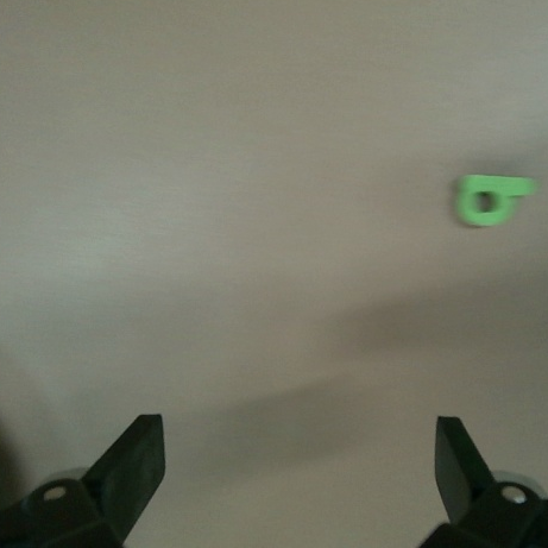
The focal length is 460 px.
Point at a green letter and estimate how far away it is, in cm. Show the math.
Pixel: (491, 199)
Edge pixels: (495, 175), (495, 225)
Size in pixels = 225 − 175 = 50 px
Real size ≈ 2.4 cm
Distance from the camera = focal length × real size / size in pixels = 460 × 2.4 / 50 = 22.1 cm
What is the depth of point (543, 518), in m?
0.099
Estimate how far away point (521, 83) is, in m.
0.218
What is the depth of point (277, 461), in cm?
25.6
